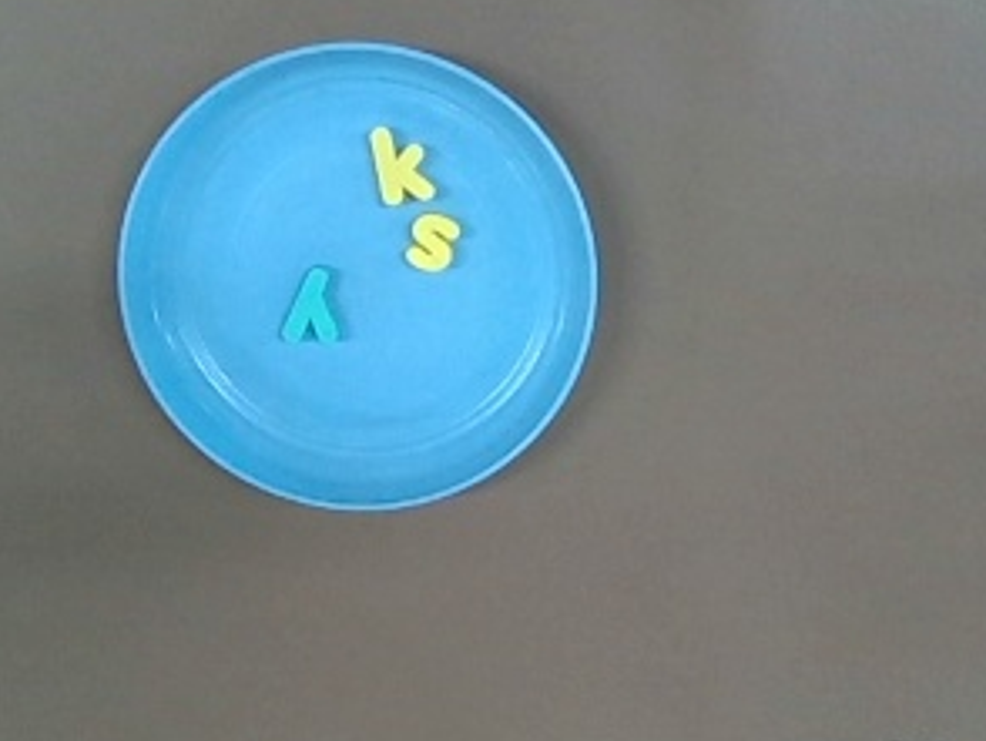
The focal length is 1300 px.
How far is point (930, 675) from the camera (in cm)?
61.6
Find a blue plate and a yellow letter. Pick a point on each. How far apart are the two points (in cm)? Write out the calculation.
Blue plate: at (360, 336), depth ≈ 56.3 cm
Yellow letter: at (434, 233), depth ≈ 55.5 cm
Difference in the image plane ≈ 5.5 cm
Depth difference = 56.3 - 55.5 = 0.8 cm
Distance = √(difference in the image plane² + depth difference²) = √(5.5² + 0.8²) = 5.6 cm
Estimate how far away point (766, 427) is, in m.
0.59
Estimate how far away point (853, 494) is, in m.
0.60
